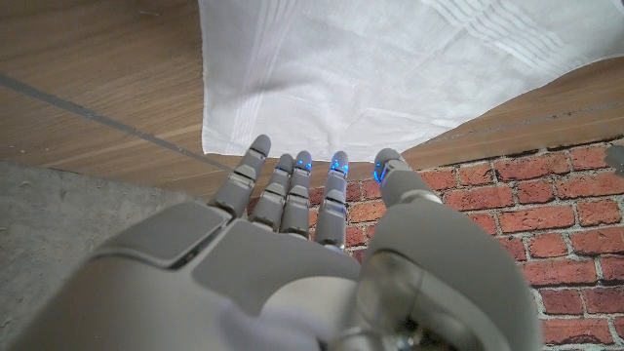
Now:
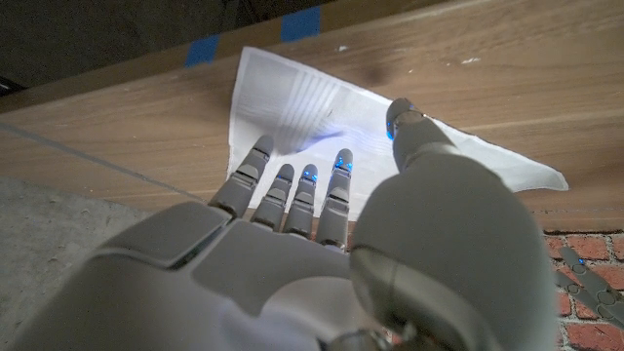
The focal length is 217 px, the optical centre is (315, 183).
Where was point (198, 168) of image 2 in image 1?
[161, 81]
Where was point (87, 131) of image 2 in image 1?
out of view
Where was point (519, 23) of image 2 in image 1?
out of view
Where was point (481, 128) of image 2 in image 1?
out of view
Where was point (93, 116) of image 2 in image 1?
out of view
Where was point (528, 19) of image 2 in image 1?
out of view
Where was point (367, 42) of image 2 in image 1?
out of view
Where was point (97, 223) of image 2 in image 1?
[49, 199]
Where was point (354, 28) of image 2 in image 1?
out of view
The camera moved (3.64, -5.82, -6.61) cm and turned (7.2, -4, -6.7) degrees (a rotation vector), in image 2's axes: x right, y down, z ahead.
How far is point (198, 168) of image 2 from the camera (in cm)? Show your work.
Match in image 1: (161, 81)
Lens distortion: small, but non-square pixels can throw off triangulation
Depth by eye ≈ 28.8 cm
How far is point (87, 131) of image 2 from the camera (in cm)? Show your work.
Match in image 1: out of view, so can't triangulate
Depth by eye ≈ 20.8 cm
